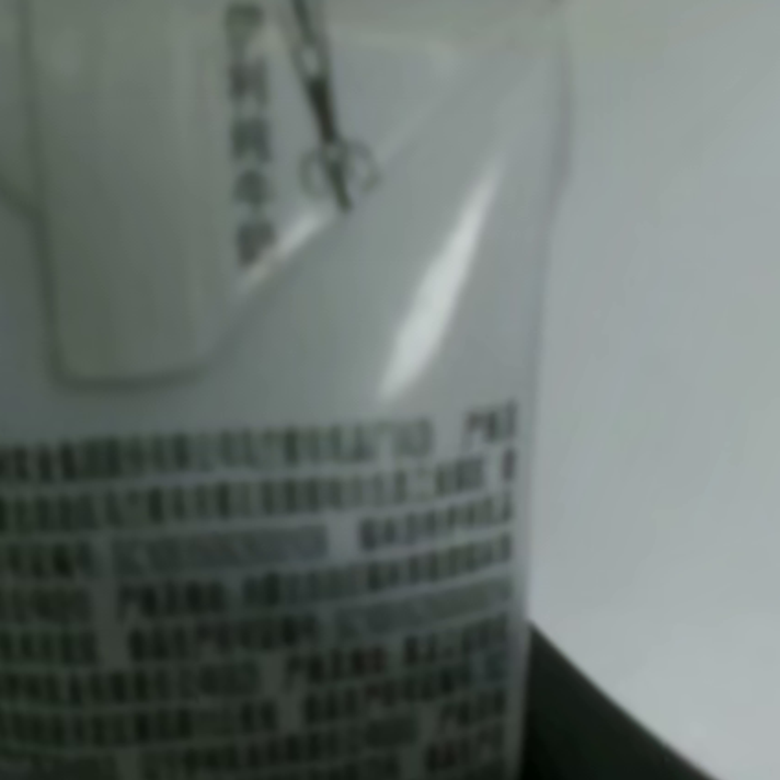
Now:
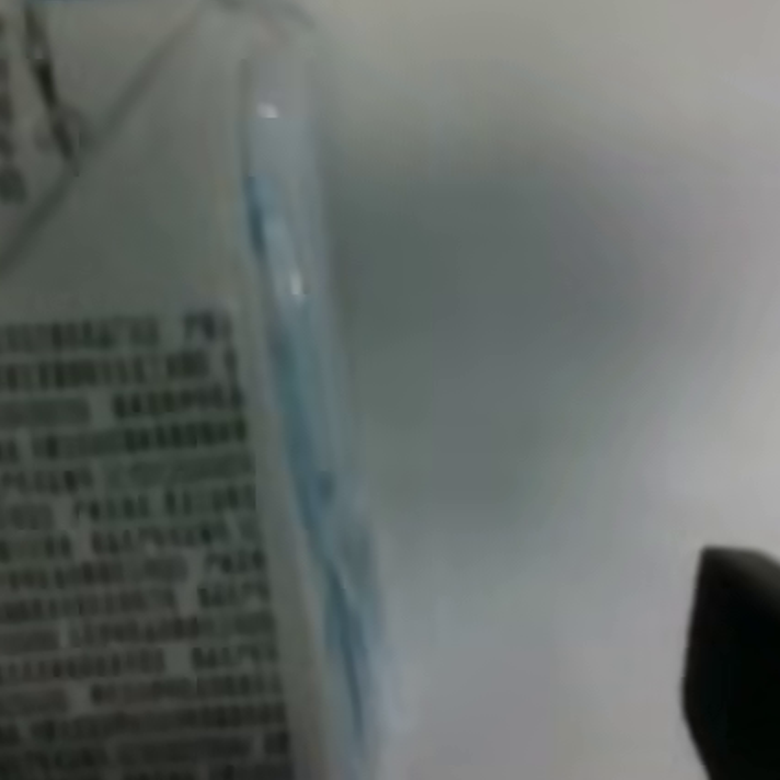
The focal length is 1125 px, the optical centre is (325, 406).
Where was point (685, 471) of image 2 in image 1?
[605, 392]
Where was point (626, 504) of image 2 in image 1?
[573, 401]
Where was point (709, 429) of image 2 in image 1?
[621, 375]
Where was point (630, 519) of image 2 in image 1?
[572, 409]
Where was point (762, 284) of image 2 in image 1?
[662, 312]
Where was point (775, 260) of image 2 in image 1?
[671, 303]
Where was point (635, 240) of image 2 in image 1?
[612, 274]
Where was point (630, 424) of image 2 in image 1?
[586, 361]
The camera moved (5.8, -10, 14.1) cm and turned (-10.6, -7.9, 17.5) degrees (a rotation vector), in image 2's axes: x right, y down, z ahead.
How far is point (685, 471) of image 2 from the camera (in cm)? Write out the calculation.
In image 1: (605, 392)
Lens distortion: small
Without the rotation = (605, 392) rotated by (10.6, 7.9, -17.5) degrees = (733, 63)
Parallax in y = 63 - 471 = -408 px
Pixels from centre = 63 - 406 = -343 px
Depth = (focal length * move down - pixels from centre * move ahead) / parallax = (1125 * (-10) - (-343) * 14.1) / (-408) = (-11250 - (-4836.3)) / (-408) = -6413.7 / (-408) = 15.7 cm
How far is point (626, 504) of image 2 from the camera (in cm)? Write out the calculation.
In image 1: (573, 401)
Lens distortion: small
Without the rotation = (573, 401) rotated by (10.6, 7.9, -17.5) degrees = (701, 84)
Parallax in y = 84 - 504 = -420 px
Pixels from centre = 84 - 406 = -322 px
Depth = (focal length * move down - pixels from centre * move ahead) / parallax = (1125 * (-10) - (-322) * 14.1) / (-420) = (-11250 - (-4540.2)) / (-420) = -6709.8 / (-420) = 16.0 cm
